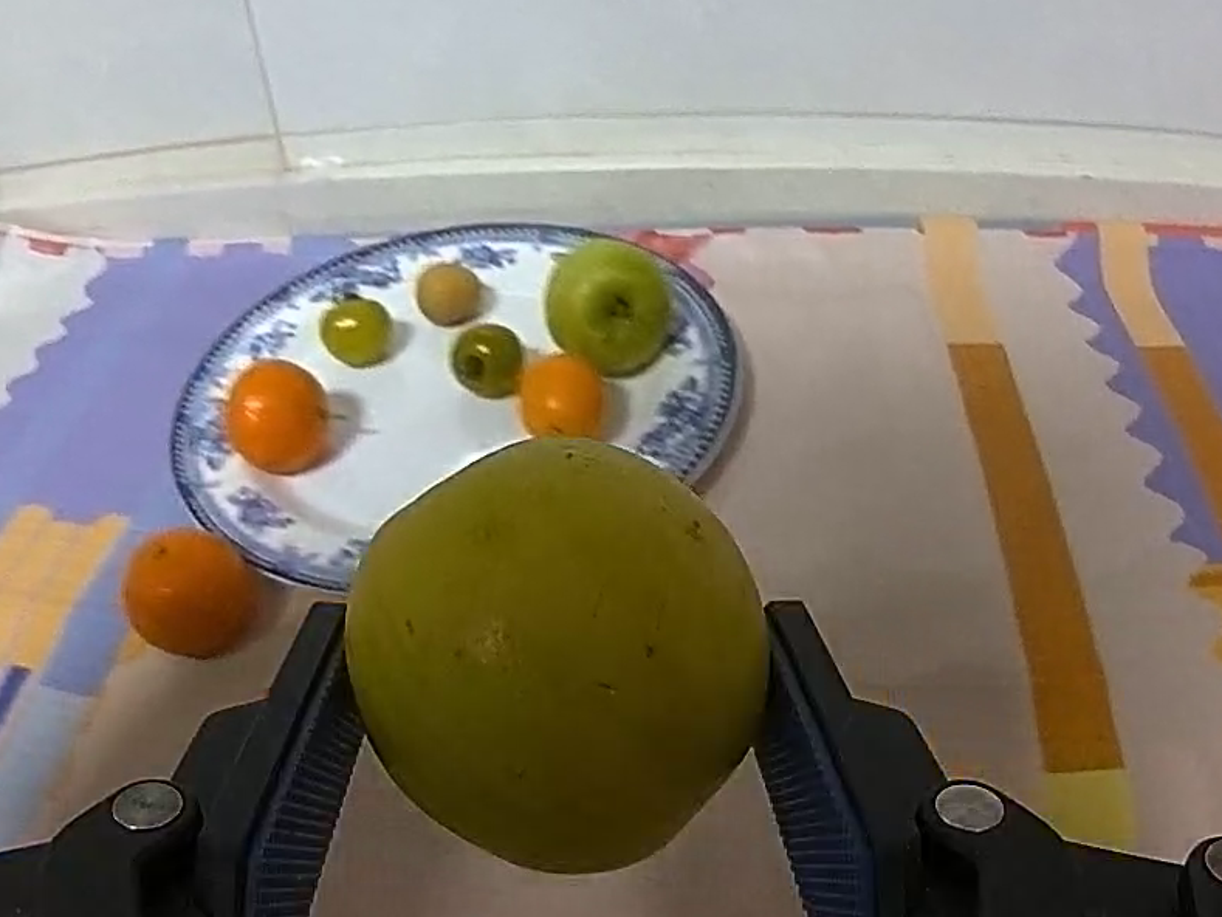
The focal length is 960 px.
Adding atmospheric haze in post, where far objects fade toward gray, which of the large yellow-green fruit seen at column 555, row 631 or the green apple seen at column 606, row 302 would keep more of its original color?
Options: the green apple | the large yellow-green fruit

the large yellow-green fruit

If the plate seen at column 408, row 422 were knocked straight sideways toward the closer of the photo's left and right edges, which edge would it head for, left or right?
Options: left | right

left

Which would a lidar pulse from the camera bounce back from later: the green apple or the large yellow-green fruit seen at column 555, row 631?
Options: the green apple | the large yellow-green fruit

the green apple

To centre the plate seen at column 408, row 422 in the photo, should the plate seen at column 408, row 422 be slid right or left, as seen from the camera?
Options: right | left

right

